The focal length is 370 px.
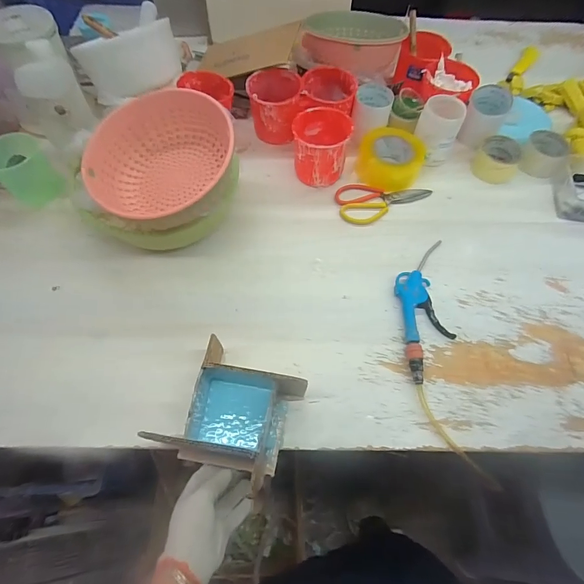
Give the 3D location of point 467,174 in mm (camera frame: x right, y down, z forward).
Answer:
(387, -258, 813)

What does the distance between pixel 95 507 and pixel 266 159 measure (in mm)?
942

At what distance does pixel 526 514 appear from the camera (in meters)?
0.857

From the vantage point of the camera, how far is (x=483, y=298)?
2.212 feet

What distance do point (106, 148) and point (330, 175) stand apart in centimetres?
41.2

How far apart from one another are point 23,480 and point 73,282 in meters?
0.758

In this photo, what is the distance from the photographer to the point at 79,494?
0.917 meters

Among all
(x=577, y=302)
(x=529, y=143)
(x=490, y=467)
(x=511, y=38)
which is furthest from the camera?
(x=511, y=38)

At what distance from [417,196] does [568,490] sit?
73.1 centimetres

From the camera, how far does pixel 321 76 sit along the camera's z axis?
805 mm

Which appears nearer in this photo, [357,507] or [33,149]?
[33,149]

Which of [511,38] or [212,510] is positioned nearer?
[212,510]

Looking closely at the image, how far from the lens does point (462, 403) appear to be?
58.5cm

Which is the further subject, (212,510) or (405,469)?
(405,469)

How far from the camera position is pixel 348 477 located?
1.261 m

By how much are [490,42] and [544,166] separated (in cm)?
49.8

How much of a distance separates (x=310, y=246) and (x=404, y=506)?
97.4 centimetres

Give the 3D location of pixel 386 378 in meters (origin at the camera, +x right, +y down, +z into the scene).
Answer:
(0.157, 0.142, 0.609)

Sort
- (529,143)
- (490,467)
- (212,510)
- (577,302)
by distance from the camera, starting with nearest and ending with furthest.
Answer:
(212,510)
(577,302)
(529,143)
(490,467)

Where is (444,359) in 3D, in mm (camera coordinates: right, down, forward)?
(253, 112, 614)

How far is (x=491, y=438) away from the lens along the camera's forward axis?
55.8cm

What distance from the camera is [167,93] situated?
60.8 cm

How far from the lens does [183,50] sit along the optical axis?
36.65 inches
